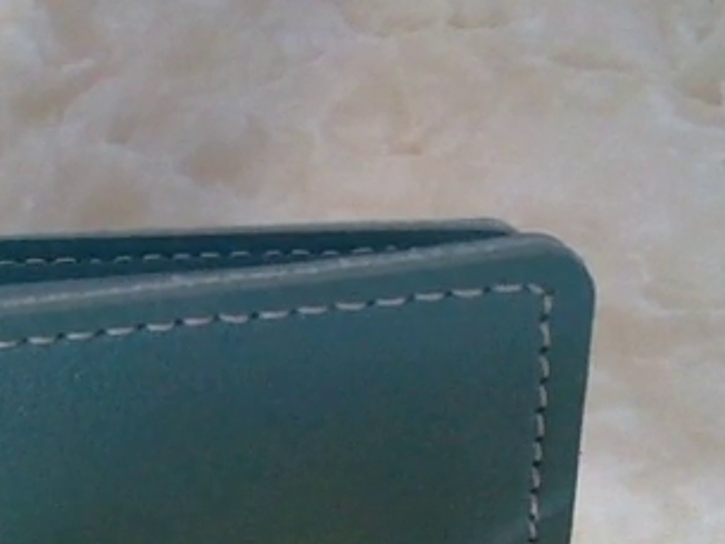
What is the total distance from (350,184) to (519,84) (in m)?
0.060

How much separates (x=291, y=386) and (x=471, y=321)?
0.015m

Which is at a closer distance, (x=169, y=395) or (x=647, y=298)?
(x=169, y=395)

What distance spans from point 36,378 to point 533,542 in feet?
0.151

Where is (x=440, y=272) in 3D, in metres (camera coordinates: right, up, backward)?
(0.006, 0.000, -0.073)

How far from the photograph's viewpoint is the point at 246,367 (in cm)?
7.3

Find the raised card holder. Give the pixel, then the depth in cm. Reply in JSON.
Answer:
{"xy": [158, 476], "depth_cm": 7.5}

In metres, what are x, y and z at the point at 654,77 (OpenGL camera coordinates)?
(0.084, 0.056, -0.286)

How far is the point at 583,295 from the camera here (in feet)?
0.246

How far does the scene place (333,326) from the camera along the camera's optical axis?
0.073 m

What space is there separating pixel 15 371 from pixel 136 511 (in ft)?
0.053

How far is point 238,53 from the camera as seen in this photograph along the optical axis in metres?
0.333

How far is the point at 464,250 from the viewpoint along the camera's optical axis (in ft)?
0.243

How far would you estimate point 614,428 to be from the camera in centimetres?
26.1

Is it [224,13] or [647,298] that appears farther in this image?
[224,13]

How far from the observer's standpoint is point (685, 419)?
257 mm

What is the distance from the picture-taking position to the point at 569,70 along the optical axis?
0.294 m
